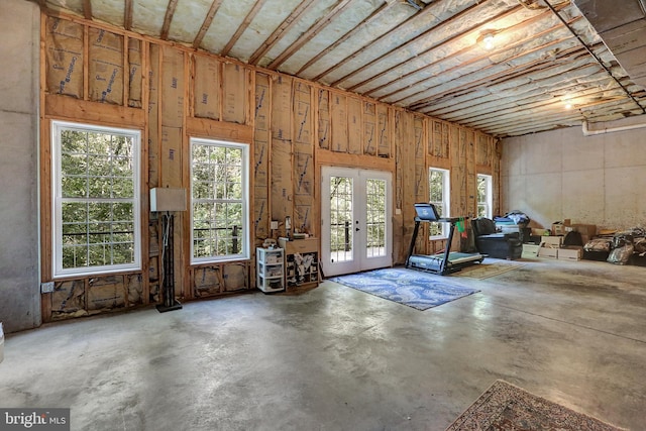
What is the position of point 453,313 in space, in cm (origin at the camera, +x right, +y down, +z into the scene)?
(164, 123, 390)

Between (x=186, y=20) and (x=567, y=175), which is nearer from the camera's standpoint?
(x=186, y=20)

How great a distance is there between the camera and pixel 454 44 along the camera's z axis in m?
4.39

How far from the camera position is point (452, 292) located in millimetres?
4852

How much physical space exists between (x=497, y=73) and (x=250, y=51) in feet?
13.5

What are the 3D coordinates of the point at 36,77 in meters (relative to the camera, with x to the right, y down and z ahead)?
(-3.22, -1.55, 3.49)

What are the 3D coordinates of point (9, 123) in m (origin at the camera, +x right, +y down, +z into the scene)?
(-3.35, -0.98, 3.32)

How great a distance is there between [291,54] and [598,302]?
5.64 m

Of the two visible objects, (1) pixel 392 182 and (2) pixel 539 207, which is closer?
(1) pixel 392 182

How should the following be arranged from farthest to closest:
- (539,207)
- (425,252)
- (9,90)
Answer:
1. (539,207)
2. (425,252)
3. (9,90)

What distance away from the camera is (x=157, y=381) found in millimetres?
2398

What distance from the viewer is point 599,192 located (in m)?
8.20

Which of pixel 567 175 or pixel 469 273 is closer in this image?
pixel 469 273

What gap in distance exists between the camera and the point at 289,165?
17.9 feet

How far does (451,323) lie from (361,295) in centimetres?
151

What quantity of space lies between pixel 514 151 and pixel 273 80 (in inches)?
322

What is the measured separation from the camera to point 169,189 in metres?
3.99

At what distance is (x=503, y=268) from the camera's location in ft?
21.8

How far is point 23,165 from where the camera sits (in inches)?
134

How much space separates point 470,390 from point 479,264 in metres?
5.47

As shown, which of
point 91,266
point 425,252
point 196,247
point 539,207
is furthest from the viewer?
point 539,207

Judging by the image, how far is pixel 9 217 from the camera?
10.9 feet

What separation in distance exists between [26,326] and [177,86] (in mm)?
3450
